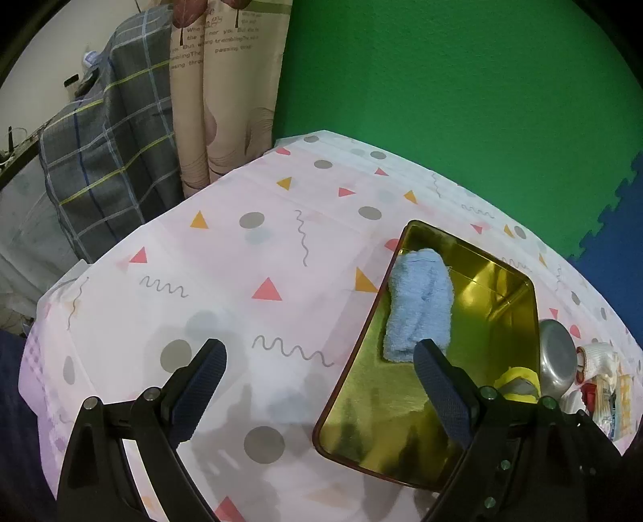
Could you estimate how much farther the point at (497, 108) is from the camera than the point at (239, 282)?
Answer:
Roughly 1.5 inches.
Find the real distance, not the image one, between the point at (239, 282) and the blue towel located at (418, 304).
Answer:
About 6.6 inches apart.
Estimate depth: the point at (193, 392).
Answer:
The point at (193, 392) sits about 3.0 inches away.
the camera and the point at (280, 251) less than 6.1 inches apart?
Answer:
no
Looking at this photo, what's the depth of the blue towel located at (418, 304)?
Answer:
I'd estimate 7.9 inches.
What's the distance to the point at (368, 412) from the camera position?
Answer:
6.8 inches from the camera.
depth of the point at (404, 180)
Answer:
The point at (404, 180) sits about 15.2 inches away.
